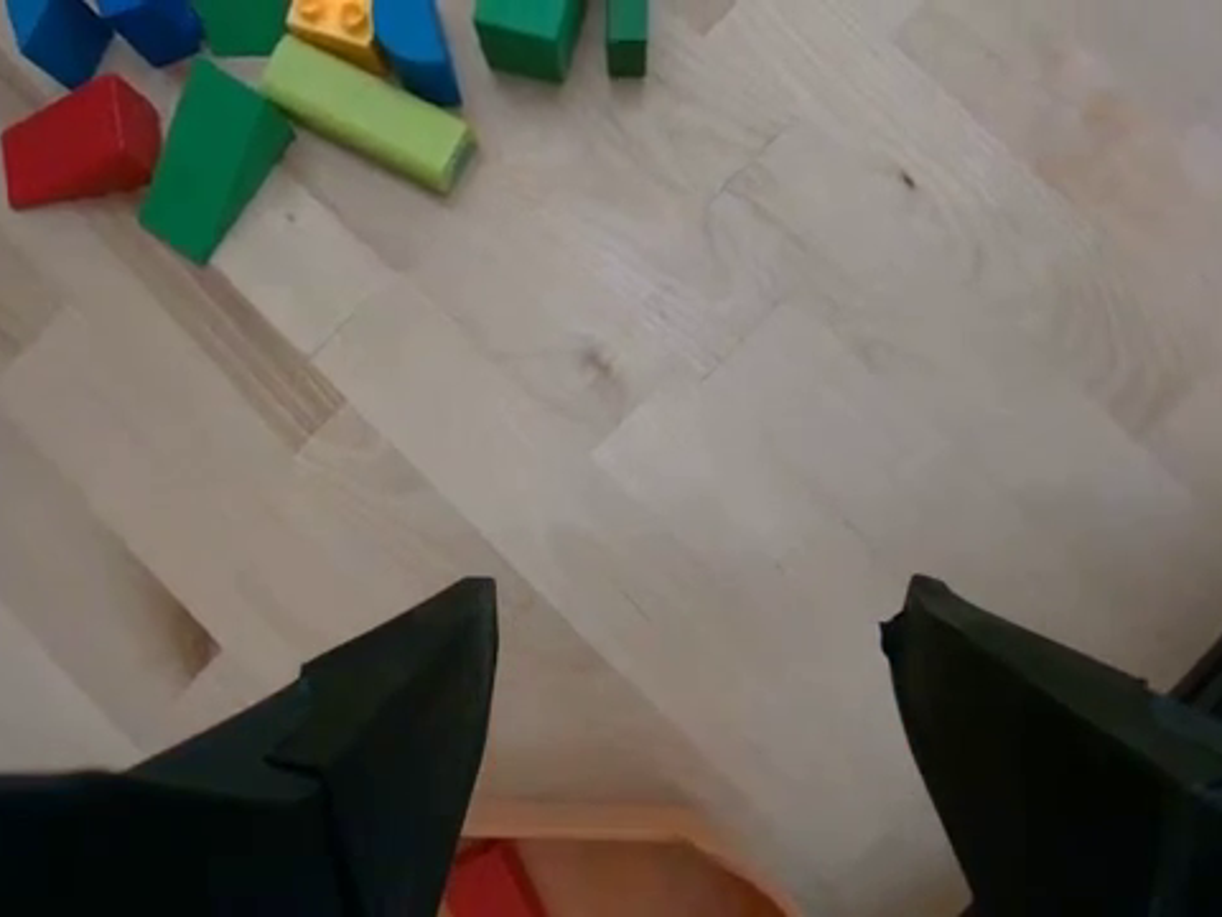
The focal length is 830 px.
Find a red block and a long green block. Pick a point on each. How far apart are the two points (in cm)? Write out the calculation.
Red block: at (85, 149), depth ~ 28.6 cm
Long green block: at (383, 123), depth ~ 28.8 cm
Gap in the image plane ~ 10.5 cm
Depth gap = 28.8 - 28.6 = 0.2 cm
Total distance = sqrt(gap in the image plane**2 + depth gap**2) = sqrt(10.5**2 + 0.2**2) = 10.5 cm
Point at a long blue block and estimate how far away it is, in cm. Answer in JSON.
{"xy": [67, 39], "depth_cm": 29.1}
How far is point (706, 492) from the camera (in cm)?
29.4
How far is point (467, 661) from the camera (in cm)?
8.7
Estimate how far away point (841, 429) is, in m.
0.29
